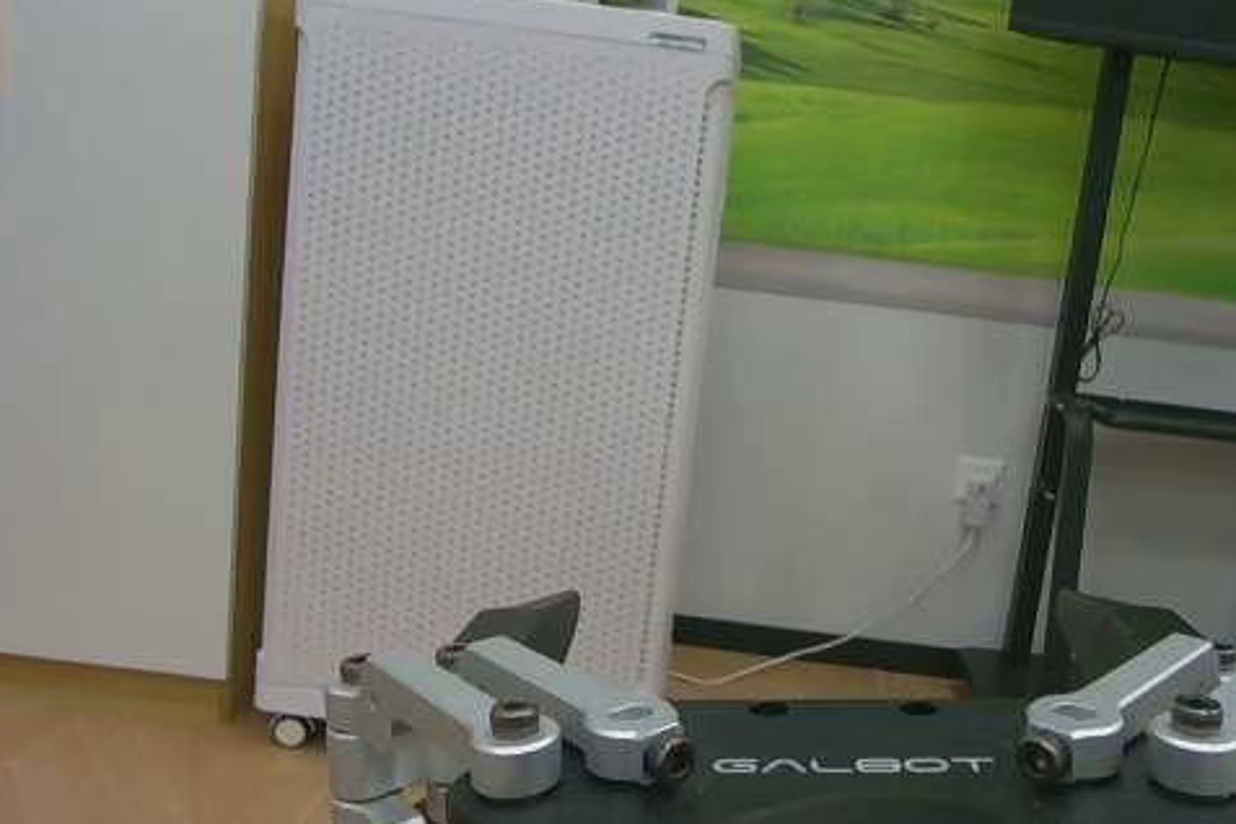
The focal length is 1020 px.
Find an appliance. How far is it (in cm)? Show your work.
Pixel: (493, 351)
Endpoints: (282, 340), (701, 364)
Span in the image = sqrt((701 - 282)^2 + (364 - 340)^2) = 420 px
True span: about 55.1 cm
Depth = focal length * true span / span in the image = 1020 * 55.1 / 420 = 133.8 cm
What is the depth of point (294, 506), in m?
1.355
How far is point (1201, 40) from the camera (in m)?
1.515
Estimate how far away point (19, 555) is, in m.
1.409
